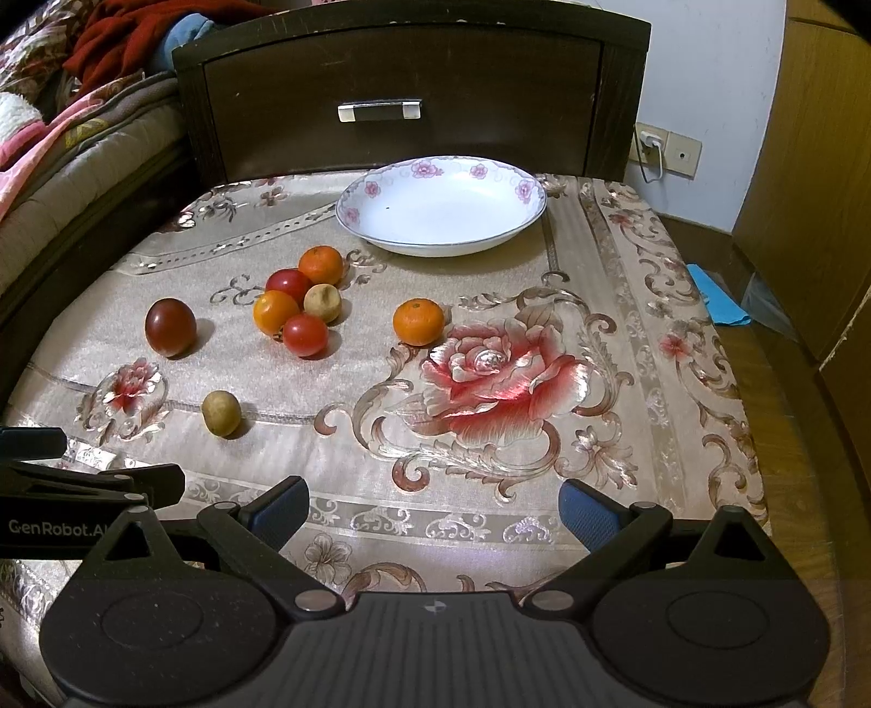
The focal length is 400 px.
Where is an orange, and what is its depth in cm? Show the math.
Position in the image: (418, 321)
Opposite edges: (393, 322), (444, 322)
Size in the image = 444 − 393 = 51 px
Actual size ≈ 3.2 cm
Distance from the camera = focal length × actual size ÷ size in the image = 400 × 3.2 ÷ 51 = 25.1 cm
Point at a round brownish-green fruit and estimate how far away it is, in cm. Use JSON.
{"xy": [222, 412], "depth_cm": 20.5}
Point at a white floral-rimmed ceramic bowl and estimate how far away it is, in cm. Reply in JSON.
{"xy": [430, 207], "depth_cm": 35.8}
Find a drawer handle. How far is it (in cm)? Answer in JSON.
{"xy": [406, 109], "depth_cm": 34.7}
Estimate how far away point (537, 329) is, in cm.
25.9
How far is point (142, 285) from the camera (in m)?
0.317
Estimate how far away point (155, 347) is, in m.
0.241
